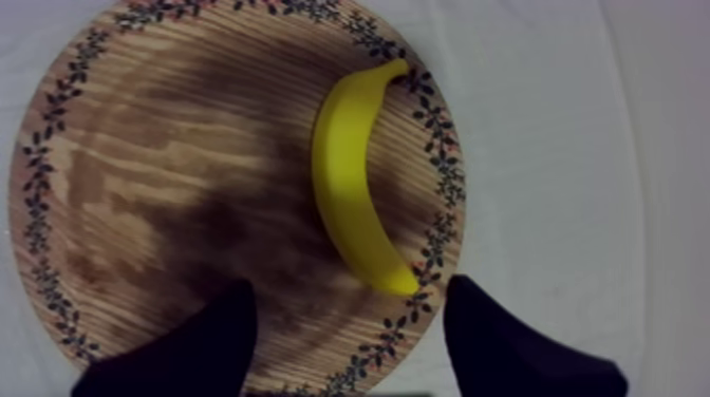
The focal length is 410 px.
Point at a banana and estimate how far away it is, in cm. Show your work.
Location: (351, 107)
Opposite edges: (357, 72), (367, 283)
Apparent size = √((367 - 357)² + (283 - 72)²) = 211 px
Actual size ≈ 12.5 cm
Distance from the camera = focal length × actual size / apparent size = 410 × 12.5 / 211 = 24.3 cm
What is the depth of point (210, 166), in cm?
23.3
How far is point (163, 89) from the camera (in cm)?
22.1
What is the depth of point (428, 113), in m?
0.261
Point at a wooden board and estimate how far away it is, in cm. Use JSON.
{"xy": [164, 208], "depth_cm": 22.6}
